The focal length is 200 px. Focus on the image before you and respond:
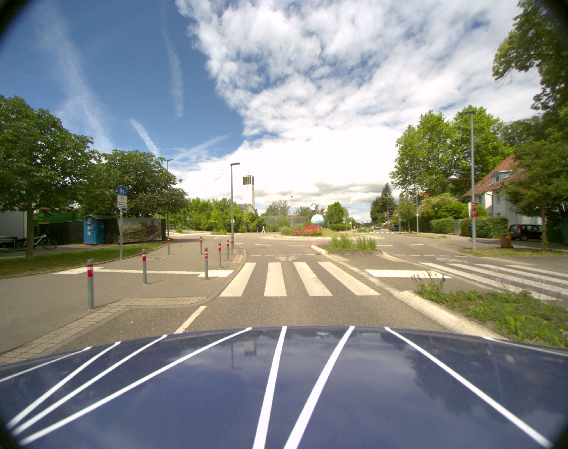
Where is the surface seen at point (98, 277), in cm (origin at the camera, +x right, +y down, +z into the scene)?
(-607, 164, 649)

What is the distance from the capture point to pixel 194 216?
45.3m

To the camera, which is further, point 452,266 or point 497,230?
point 497,230

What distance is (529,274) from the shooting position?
6.68 meters

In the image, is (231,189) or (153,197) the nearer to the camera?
(231,189)

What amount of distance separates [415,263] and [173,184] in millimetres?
19594

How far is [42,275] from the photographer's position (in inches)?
266

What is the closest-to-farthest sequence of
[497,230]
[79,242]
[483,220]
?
[79,242], [497,230], [483,220]

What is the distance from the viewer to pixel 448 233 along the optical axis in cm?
2929

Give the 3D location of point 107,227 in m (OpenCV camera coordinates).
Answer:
(-13.20, 0.05, 14.83)

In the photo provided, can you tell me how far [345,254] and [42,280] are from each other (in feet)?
37.2

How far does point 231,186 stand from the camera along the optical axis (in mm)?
11549

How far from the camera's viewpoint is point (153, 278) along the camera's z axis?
638 cm

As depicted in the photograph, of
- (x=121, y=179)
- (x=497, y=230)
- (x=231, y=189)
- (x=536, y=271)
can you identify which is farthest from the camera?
(x=497, y=230)

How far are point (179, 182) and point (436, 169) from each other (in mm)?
41032

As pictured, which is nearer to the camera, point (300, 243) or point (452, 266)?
point (452, 266)

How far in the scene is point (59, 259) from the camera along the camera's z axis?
9.58 m

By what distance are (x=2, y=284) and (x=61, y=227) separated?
48.9 ft

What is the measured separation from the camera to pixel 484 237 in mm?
21192

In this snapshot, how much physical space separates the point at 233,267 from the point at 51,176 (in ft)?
23.3

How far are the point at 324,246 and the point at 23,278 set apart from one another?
12661mm

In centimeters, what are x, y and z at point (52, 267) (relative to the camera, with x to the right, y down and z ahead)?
(-901, 159, 775)

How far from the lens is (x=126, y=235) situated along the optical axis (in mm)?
14924
